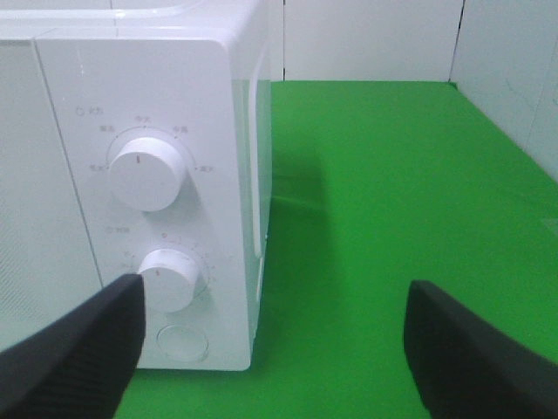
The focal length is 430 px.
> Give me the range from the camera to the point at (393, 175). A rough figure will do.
0.58 m
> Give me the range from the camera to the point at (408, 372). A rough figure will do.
0.32 m
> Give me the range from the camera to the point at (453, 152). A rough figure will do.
0.63 m
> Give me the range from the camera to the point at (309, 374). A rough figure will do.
0.32 m
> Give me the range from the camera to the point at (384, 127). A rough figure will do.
0.72 m
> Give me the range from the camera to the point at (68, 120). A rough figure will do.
0.22 m
